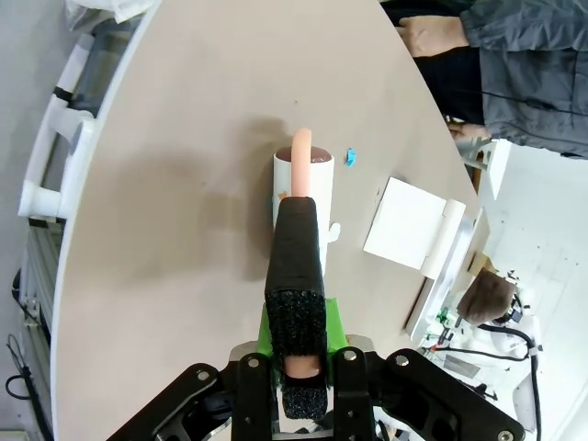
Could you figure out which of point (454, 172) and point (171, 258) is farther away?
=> That's point (454, 172).
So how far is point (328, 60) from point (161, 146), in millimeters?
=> It's about 156 millimetres.
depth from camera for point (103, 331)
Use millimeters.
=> 183 millimetres, roughly.
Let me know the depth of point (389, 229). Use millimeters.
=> Depth: 421 millimetres.
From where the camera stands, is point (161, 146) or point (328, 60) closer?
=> Point (161, 146) is closer.
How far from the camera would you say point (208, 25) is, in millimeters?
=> About 160 millimetres from the camera.
